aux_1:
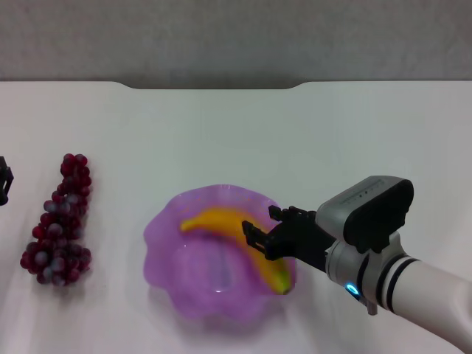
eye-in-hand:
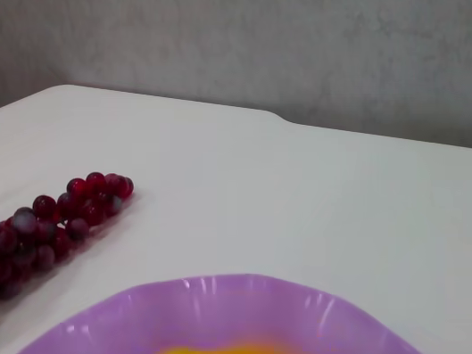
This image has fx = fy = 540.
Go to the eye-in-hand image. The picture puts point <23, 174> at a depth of 23.7 inches.
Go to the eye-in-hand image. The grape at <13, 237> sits 15.8 inches from the camera.
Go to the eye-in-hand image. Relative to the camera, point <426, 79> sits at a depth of 21.6 inches.
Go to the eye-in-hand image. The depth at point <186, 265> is 16.4 inches.
